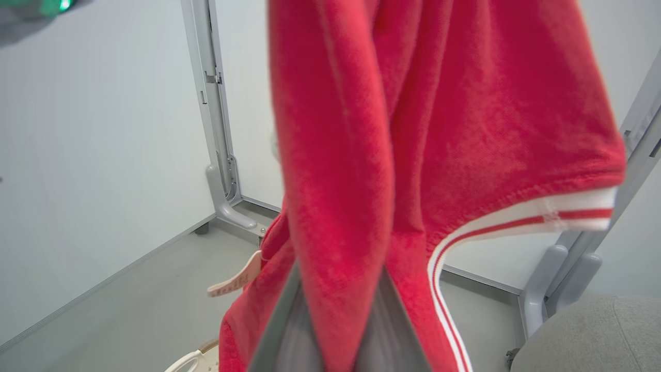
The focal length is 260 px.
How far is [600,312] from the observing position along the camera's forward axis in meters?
0.32

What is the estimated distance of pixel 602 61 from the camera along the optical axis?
41.1 cm

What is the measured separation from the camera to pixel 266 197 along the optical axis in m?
0.91

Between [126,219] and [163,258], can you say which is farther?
[163,258]

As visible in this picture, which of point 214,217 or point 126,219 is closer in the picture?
point 126,219

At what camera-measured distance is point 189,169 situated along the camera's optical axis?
2.355 feet

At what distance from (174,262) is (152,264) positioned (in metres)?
0.07

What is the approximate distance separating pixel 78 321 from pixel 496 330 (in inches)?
40.70

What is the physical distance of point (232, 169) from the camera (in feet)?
3.00

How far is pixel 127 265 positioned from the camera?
629mm

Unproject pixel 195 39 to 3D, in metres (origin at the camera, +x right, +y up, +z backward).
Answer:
(-0.343, 0.374, -0.632)

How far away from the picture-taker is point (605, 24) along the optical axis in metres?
0.39

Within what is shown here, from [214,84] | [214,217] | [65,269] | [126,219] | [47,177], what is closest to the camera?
[47,177]

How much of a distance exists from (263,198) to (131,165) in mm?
422

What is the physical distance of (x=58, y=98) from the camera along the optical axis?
0.43 meters

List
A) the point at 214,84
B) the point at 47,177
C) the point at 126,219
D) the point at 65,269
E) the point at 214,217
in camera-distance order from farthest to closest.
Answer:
the point at 214,217 > the point at 214,84 > the point at 126,219 > the point at 65,269 > the point at 47,177

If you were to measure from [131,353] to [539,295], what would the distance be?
952 millimetres

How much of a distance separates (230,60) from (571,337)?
93.9cm

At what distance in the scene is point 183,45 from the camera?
0.61 metres

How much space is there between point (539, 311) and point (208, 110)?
1.00 metres

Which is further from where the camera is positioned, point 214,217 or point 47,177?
point 214,217

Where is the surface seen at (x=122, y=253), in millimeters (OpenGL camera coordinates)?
(-513, -168, -609)

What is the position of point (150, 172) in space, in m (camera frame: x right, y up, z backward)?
(-0.448, 0.032, -0.623)
